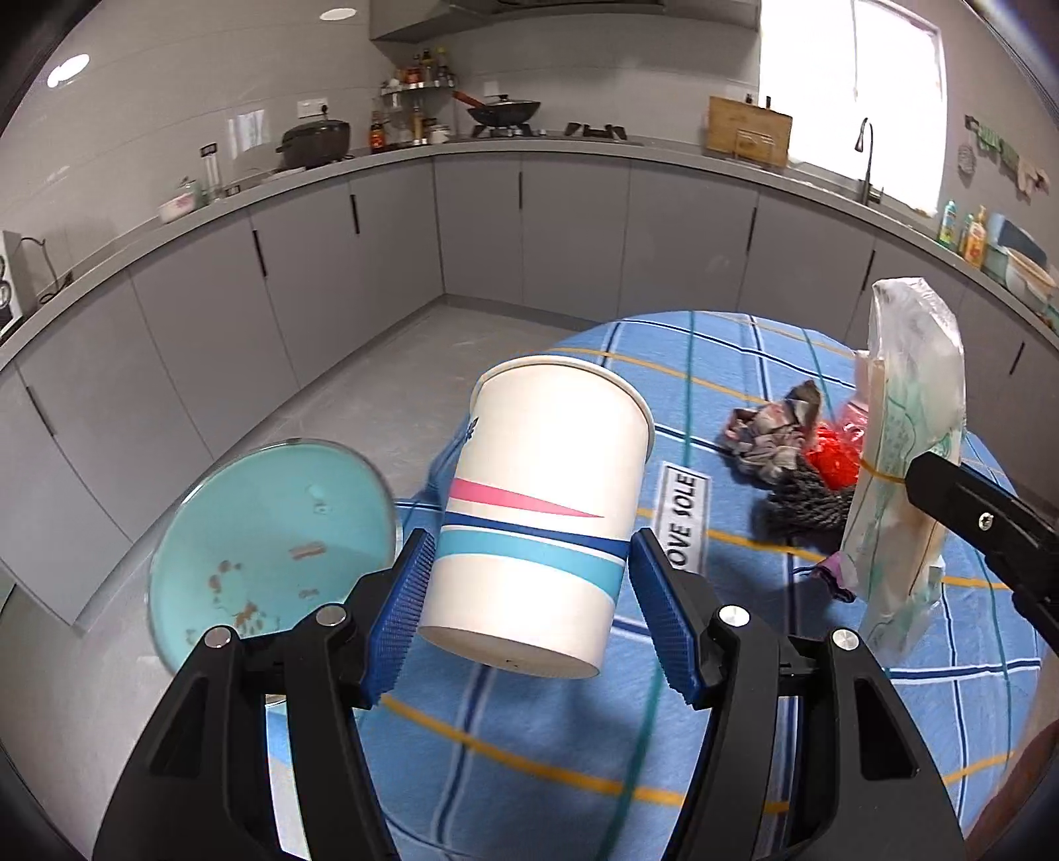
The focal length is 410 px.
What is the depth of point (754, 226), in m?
1.042
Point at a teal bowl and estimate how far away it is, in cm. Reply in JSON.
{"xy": [273, 536], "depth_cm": 33.6}
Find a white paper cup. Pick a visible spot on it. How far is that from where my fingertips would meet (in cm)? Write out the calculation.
Where the fingertips would meet: at (529, 543), depth ≈ 13.1 cm
White paper cup: at (538, 521), depth ≈ 10.0 cm
Forward = object depth − fingertip depth = 10.0 − 13.1 = -3.1 cm
Right of the fingertips ≈ 0.2 cm
Down from the fingertips ≈ -1.4 cm
Total distance = √(forward² + right² + down²) = √((-3.1)² + 0.2² + (-1.4)²) = 3.4 cm
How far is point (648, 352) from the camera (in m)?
0.369
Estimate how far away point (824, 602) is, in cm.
18.6
